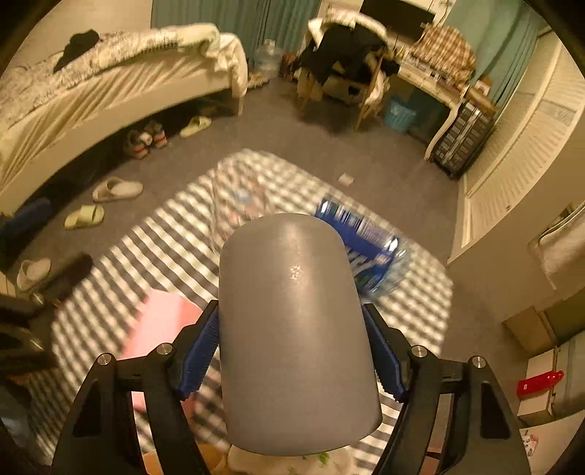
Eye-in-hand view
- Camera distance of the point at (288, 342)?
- 6.9 centimeters
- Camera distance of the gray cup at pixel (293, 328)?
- 7.1 centimeters
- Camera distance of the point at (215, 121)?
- 127.6 centimeters
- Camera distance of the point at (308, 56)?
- 109.3 centimeters
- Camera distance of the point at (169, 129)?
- 114.1 centimeters
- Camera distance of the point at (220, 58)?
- 86.8 centimeters
